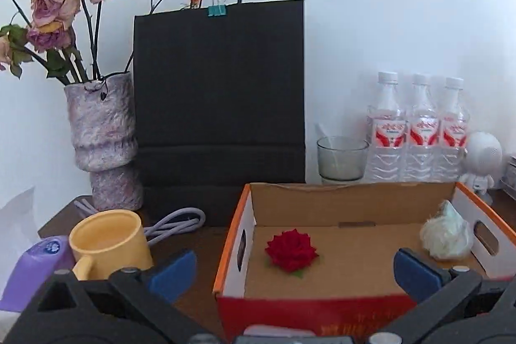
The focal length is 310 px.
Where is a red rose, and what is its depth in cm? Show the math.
Pixel: (291, 251)
Edge pixels: (271, 260), (310, 242)
Apparent size = √((310 - 271)² + (260 - 242)²) = 43 px
True size ≈ 5.2 cm
Depth = focal length × true size / apparent size = 310 × 5.2 / 43 = 37.5 cm
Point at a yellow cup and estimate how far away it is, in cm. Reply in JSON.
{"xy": [106, 238], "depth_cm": 34.0}
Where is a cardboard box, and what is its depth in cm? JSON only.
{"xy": [363, 255], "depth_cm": 39.3}
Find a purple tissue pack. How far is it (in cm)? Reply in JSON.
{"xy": [53, 253], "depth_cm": 26.0}
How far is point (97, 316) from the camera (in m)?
0.059
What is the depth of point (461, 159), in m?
0.505
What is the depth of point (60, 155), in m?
0.532
